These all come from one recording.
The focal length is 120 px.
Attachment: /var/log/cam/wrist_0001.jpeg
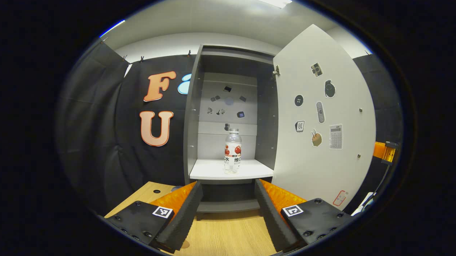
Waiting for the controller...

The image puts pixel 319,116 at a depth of 23 centimetres.
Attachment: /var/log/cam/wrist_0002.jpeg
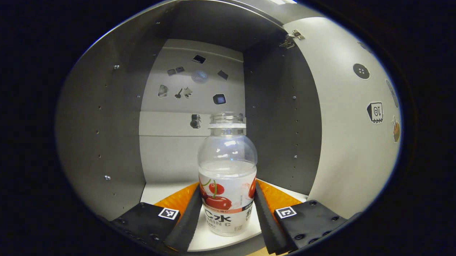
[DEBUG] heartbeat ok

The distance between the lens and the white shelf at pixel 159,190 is 23 centimetres.
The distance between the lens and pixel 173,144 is 30 centimetres.
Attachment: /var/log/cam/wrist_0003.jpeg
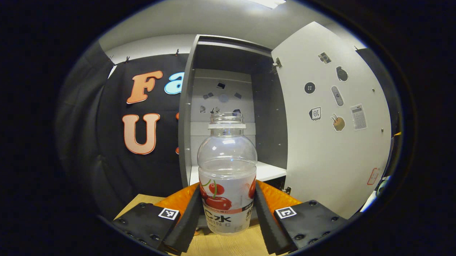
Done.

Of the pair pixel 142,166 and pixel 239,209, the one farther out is pixel 142,166.
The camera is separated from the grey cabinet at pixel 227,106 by 62 centimetres.
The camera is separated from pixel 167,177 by 62 centimetres.
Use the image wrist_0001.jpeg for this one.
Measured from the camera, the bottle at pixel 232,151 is 41 centimetres away.
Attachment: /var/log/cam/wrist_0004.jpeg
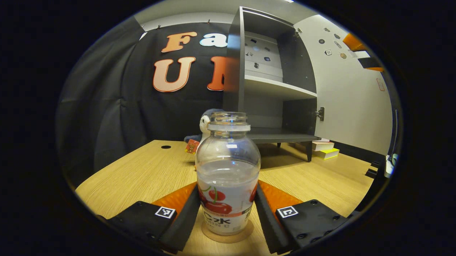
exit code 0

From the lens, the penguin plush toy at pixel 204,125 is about 35 centimetres away.
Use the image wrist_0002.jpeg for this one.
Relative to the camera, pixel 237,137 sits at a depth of 11 centimetres.
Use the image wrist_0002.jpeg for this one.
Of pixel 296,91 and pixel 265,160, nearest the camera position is pixel 296,91.
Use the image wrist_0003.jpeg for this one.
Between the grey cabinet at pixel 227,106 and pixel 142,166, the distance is 71 centimetres.
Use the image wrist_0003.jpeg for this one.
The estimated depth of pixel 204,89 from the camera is 61 centimetres.
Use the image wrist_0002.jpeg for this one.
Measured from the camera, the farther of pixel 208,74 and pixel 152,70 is pixel 208,74.
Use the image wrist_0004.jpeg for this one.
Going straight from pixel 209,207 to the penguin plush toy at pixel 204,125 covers 28 centimetres.
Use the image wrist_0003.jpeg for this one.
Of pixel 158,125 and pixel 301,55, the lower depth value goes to pixel 301,55.
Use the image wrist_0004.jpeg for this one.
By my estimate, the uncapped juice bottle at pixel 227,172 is 9 centimetres from the camera.
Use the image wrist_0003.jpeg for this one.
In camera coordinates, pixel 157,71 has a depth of 72 centimetres.
